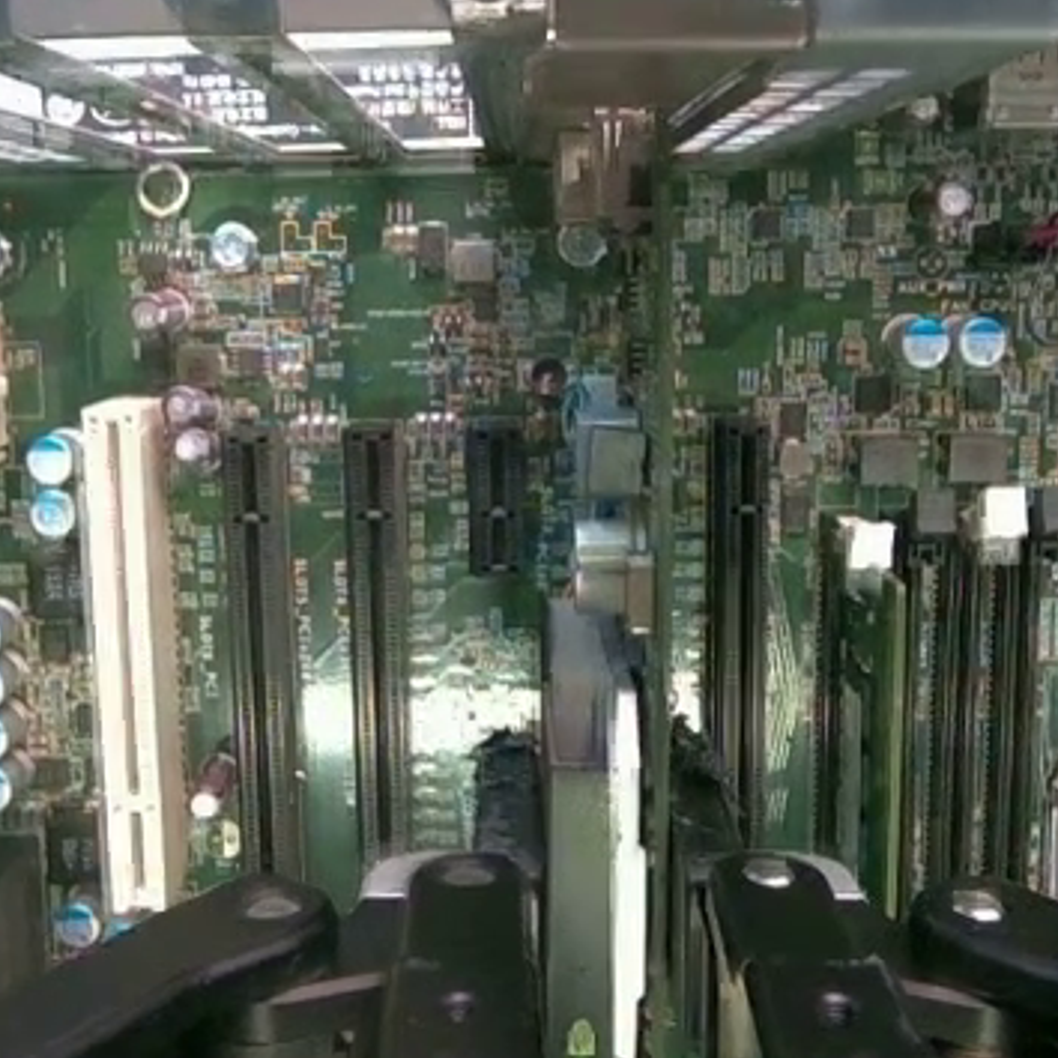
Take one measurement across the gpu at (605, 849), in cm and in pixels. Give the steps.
Real size ≈ 1.1 cm
Edge pixels: (546, 850), (641, 849)
Size in pixels = sqrt((641 - 546)^2 + (850 - 849)^2) = 95 px
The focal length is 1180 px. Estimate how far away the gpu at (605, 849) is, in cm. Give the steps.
Distance = focal length * real size / size in pixels = 1180 * 1.1 / 95 = 13.7 cm
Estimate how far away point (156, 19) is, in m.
0.090
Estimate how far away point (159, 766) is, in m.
0.196
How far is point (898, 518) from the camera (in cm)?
19.2
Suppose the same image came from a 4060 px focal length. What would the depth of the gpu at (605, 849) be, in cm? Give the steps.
Distance = focal length * real size / size in pixels = 4060 * 1.1 / 95 = 47.0 cm
